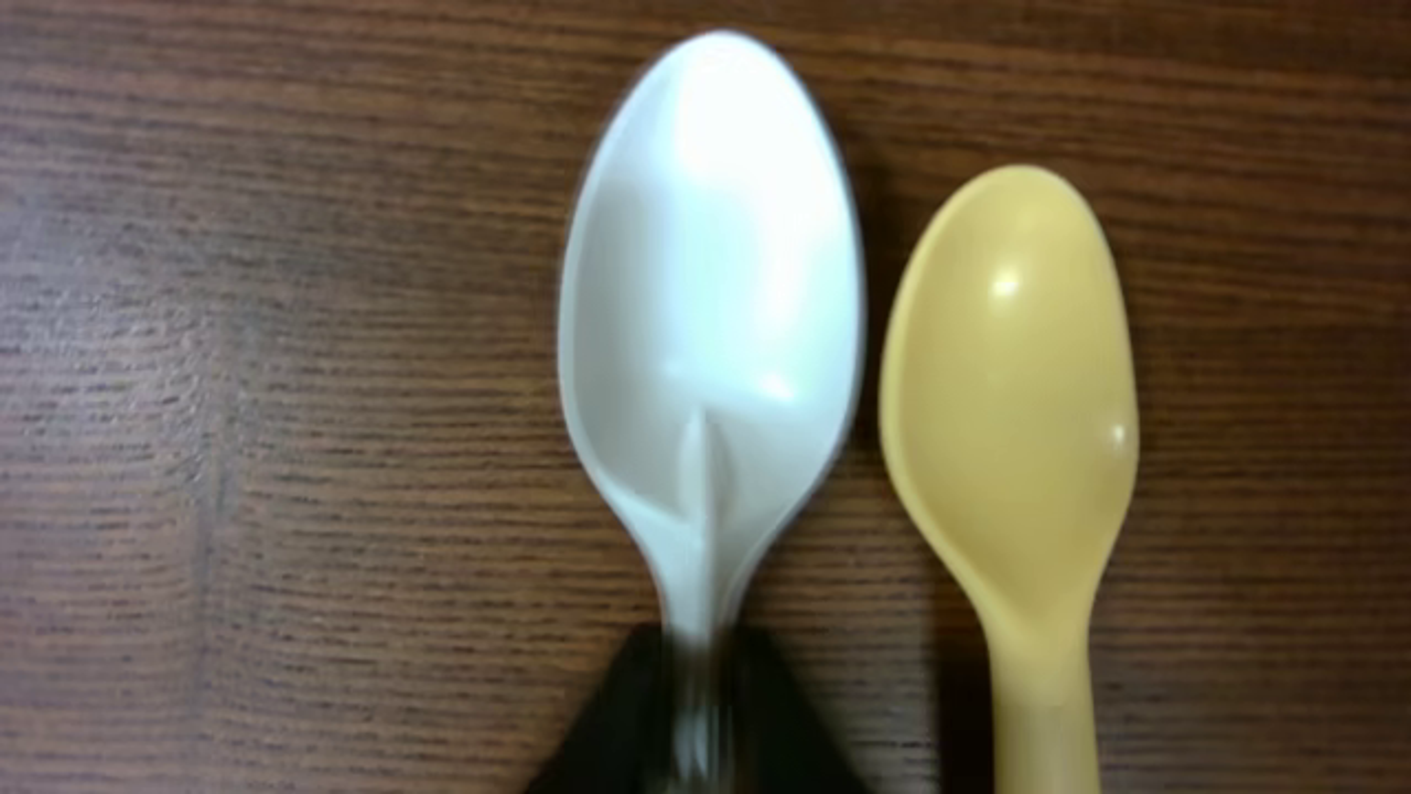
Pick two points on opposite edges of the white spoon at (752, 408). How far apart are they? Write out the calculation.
Actual size ≈ 3.6 cm
Edges: (565, 408), (854, 408)
Apparent size = 854 − 565 = 289 px
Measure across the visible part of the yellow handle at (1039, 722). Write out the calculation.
Actual size ≈ 1.2 cm
Edges: (994, 726), (1091, 718)
Apparent size = √((1091 − 994)² + (726 − 718)²) = 97 px
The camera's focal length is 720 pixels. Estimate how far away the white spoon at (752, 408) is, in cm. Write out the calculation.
Distance = focal length × actual size ÷ apparent size = 720 × 3.6 ÷ 289 = 9.0 cm
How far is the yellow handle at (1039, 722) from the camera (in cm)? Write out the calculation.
Distance = focal length × actual size ÷ apparent size = 720 × 1.2 ÷ 97 = 8.9 cm
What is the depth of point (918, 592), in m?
0.10
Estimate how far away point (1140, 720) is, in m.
0.10
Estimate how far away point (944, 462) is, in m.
0.09
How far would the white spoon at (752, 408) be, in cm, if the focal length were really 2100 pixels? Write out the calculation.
Distance = focal length × actual size ÷ apparent size = 2100 × 3.6 ÷ 289 = 26.2 cm
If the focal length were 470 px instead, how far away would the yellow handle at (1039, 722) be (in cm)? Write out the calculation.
Distance = focal length × actual size ÷ apparent size = 470 × 1.2 ÷ 97 = 5.8 cm
